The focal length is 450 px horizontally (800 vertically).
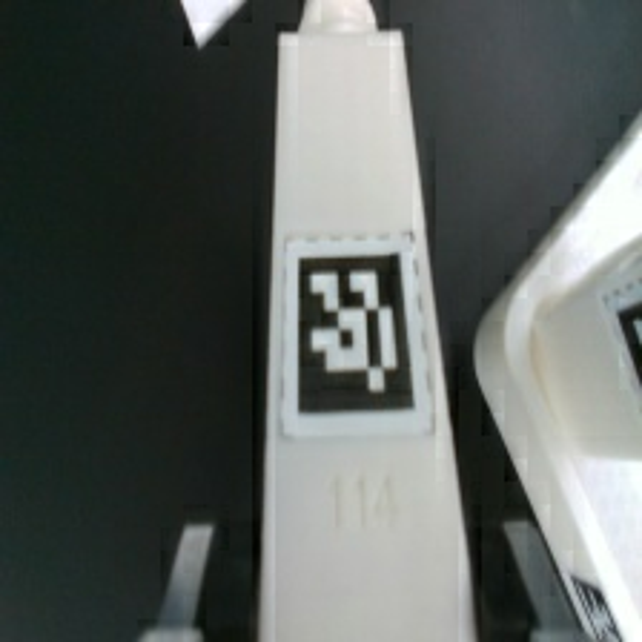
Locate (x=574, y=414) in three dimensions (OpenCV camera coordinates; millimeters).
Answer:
(84, 19, 154)

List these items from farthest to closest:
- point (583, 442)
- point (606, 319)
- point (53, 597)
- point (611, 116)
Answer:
point (611, 116) → point (53, 597) → point (583, 442) → point (606, 319)

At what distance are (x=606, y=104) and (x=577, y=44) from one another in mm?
20

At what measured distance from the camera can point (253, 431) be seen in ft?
0.623

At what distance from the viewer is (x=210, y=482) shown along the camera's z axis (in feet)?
0.616

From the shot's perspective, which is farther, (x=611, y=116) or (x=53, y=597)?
(x=611, y=116)

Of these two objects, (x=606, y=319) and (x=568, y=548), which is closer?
(x=606, y=319)

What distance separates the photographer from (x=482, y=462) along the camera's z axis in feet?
0.626

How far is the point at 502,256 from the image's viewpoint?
0.649 feet

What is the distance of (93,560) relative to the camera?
0.605ft

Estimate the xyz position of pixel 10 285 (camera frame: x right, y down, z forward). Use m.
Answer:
(-0.136, -0.007, 0.195)

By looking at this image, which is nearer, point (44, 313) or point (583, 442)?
point (583, 442)

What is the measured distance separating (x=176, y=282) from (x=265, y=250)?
0.039m

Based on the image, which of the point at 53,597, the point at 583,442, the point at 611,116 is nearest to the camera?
the point at 583,442

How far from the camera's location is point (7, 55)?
0.672 ft

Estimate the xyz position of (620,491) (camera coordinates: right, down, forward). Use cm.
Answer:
(10.5, 3.5, 16.1)

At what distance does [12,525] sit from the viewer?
185mm

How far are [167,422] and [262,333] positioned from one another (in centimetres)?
4.4

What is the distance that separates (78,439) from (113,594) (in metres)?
0.039

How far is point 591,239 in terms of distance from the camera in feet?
0.596

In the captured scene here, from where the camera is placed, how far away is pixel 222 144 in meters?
0.202

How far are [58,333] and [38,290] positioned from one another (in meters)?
0.014

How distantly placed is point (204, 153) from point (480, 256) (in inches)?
4.88
